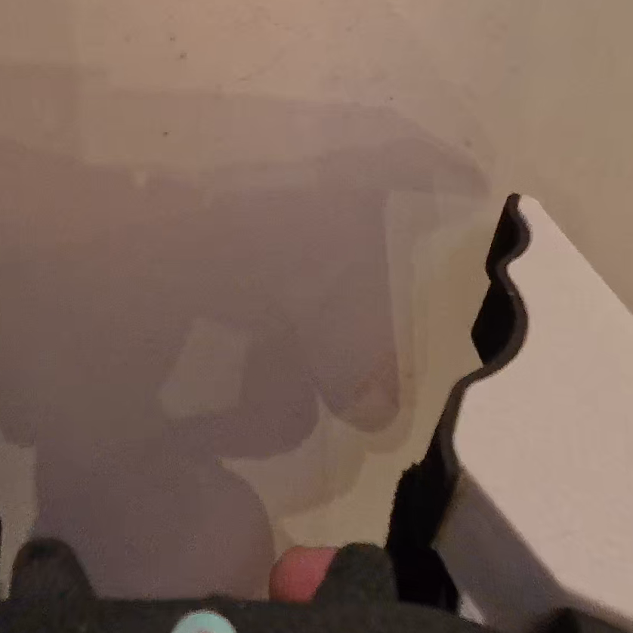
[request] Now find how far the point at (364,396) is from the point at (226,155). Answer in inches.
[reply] 2.7in
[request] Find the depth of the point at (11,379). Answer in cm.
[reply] 14.0cm
